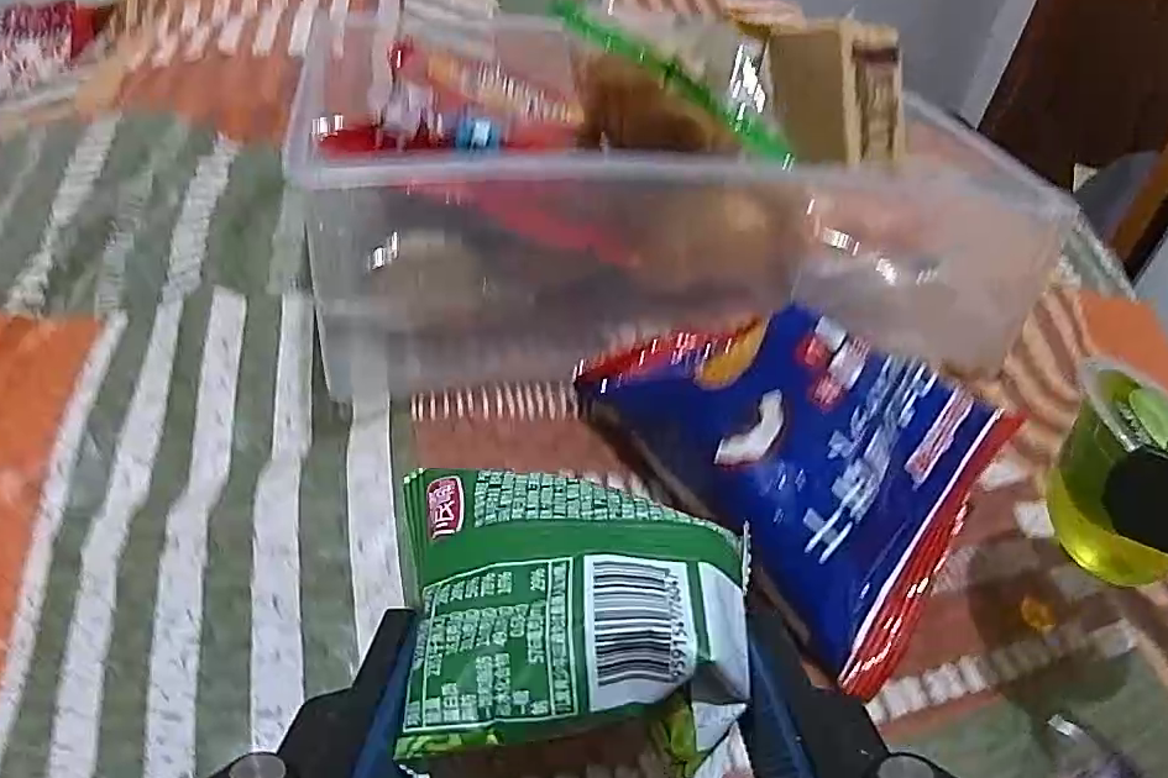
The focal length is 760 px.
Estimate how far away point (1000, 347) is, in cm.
27.1
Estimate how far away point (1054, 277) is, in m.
0.327
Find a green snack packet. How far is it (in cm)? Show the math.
Pixel: (574, 605)
Edges: (421, 610), (747, 653)
Size in the image = sqrt((747 - 421)^2 + (653 - 610)^2) = 329 px
Actual size ≈ 4.7 cm
Depth = focal length * actual size / size in the image = 760 * 4.7 / 329 = 10.9 cm
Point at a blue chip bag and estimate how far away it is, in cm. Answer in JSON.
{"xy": [807, 437], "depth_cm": 17.1}
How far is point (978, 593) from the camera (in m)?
0.186
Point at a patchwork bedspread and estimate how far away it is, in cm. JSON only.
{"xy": [79, 521], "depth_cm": 16.8}
